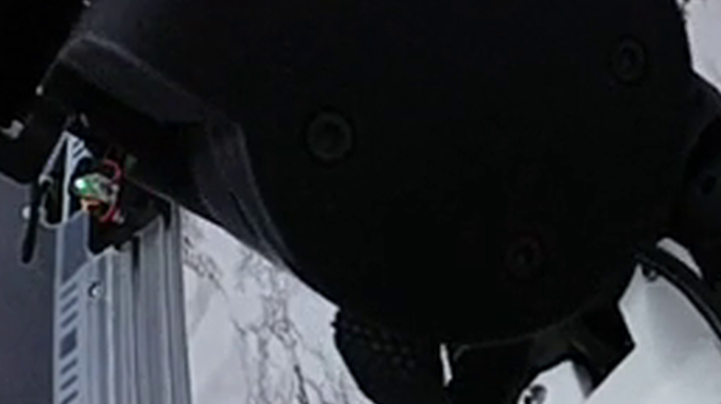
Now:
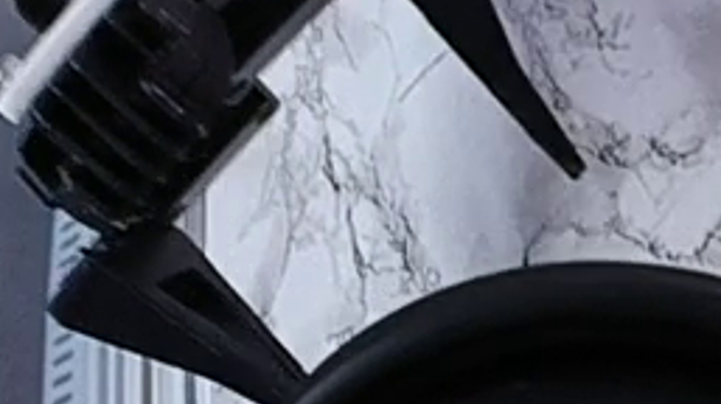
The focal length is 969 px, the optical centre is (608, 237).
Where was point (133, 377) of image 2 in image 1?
out of view
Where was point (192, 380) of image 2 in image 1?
out of view
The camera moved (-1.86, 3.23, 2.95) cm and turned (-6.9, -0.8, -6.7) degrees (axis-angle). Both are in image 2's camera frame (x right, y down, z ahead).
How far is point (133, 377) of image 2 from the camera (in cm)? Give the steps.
Match in image 1: out of view, so can't triangulate
Estimated depth ~ 39.4 cm
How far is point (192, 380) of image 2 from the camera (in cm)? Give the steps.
Match in image 1: out of view, so can't triangulate
Estimated depth ~ 37.7 cm
